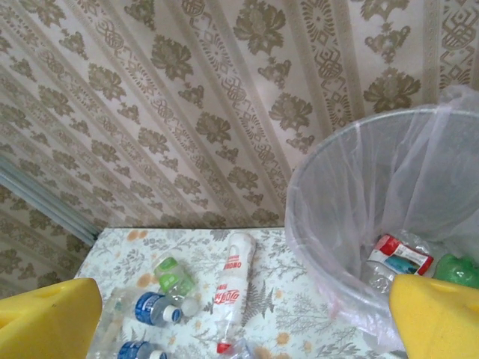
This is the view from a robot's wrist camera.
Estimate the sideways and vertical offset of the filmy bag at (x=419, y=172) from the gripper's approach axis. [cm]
right by 25.9 cm, then down by 9.7 cm
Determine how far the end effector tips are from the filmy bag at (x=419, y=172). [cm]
41.8 cm
